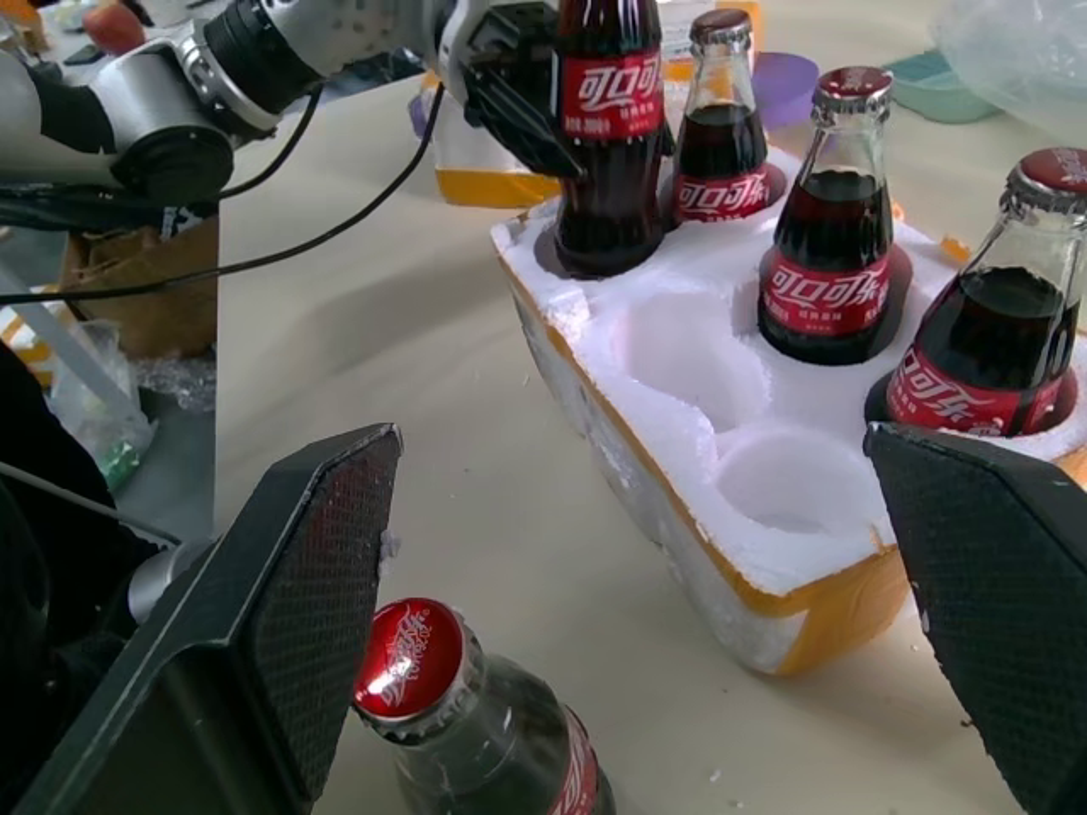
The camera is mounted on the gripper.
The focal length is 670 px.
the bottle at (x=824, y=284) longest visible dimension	4.3in.
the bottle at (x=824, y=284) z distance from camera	10.0in.
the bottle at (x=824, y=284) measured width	1.5in.
